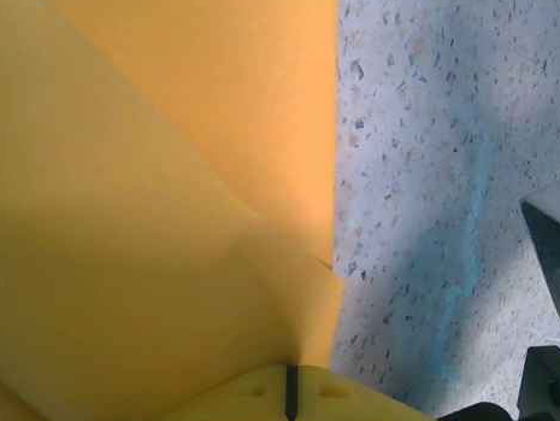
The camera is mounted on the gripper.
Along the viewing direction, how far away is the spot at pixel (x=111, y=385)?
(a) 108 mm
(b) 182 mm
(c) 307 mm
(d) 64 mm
(d)
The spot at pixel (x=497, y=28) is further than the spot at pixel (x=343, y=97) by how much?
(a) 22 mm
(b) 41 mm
(b)
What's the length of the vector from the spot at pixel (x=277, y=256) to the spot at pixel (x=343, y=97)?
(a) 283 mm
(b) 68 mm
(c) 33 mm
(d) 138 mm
(c)
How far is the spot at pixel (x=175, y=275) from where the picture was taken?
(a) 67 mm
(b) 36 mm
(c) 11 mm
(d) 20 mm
(a)
